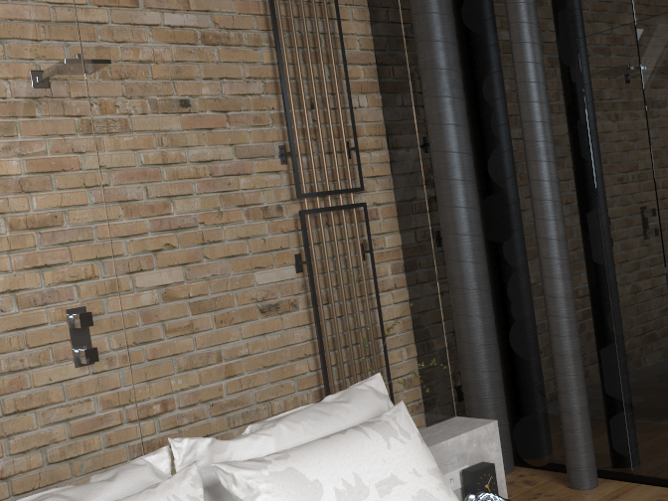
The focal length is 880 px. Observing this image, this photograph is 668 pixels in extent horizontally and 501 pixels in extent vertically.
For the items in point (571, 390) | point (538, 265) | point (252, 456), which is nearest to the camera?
point (252, 456)

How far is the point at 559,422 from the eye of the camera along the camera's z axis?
4308 millimetres

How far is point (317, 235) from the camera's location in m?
3.18

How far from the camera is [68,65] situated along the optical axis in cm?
259

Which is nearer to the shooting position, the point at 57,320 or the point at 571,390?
the point at 57,320

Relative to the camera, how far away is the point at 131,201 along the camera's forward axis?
2.69m

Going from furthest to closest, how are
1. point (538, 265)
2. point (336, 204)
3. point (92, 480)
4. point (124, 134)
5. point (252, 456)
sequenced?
1. point (538, 265)
2. point (336, 204)
3. point (124, 134)
4. point (252, 456)
5. point (92, 480)

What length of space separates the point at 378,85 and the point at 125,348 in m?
1.46

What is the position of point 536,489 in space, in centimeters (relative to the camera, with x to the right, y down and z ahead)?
(93, 110, 407)

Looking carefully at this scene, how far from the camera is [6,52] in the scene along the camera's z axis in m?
2.47

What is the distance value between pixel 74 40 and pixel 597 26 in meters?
2.34

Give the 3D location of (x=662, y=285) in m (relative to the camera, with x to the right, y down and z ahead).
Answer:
(1.41, 0.15, 3.83)

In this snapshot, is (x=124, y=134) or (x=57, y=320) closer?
(x=57, y=320)

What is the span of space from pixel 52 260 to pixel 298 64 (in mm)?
1183

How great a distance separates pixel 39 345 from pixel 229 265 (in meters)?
0.70

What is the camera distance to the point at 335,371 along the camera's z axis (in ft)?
10.4

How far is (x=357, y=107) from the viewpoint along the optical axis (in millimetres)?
3352

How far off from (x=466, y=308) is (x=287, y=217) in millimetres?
1525

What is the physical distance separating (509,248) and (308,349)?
1.65 metres

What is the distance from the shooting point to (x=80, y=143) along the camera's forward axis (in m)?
2.60

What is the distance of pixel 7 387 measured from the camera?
240cm

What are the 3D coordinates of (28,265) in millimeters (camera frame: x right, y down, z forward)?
(-864, 44, 2464)
